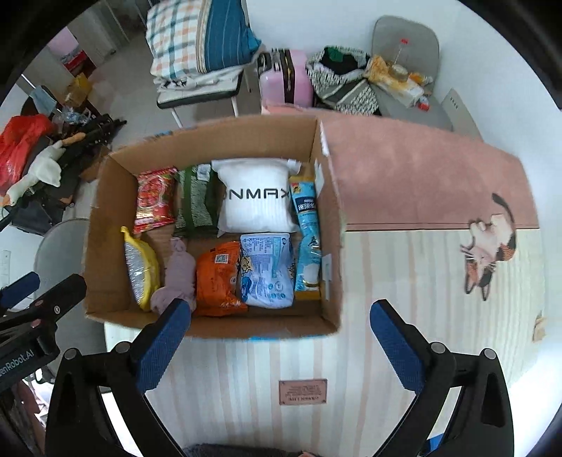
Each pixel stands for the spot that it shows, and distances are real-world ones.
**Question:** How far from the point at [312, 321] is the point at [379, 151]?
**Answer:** 31.1 centimetres

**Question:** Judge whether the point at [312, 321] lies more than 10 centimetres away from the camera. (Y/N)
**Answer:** Y

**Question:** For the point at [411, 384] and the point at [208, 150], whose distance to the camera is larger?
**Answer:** the point at [208, 150]

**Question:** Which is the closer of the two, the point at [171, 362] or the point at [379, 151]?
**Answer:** the point at [171, 362]

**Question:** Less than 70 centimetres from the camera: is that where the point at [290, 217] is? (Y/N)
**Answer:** Y

